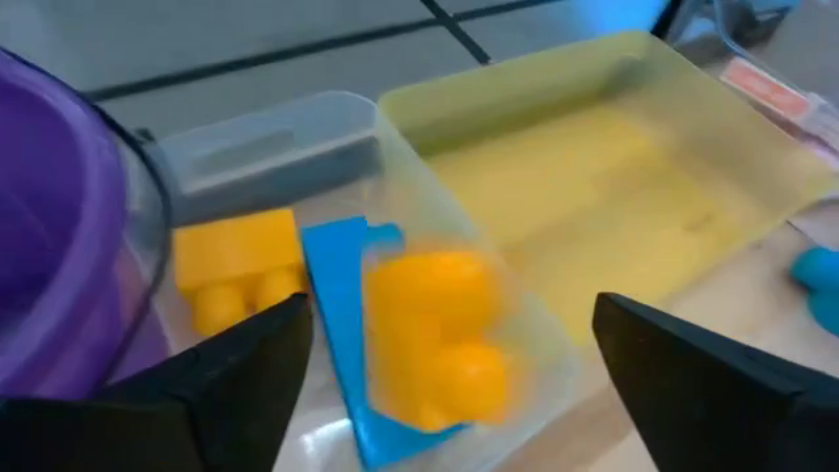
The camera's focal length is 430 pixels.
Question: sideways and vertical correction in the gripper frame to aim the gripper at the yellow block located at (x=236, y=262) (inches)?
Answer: 4.2 in to the left / 1.2 in down

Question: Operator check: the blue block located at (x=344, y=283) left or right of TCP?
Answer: left

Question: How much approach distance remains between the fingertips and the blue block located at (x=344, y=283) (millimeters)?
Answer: 102 mm

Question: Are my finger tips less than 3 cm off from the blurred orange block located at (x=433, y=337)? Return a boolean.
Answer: false

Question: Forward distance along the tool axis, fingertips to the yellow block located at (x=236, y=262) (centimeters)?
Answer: 10.3 cm

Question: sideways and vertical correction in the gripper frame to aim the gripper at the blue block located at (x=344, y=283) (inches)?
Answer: 2.0 in to the left / 1.6 in down

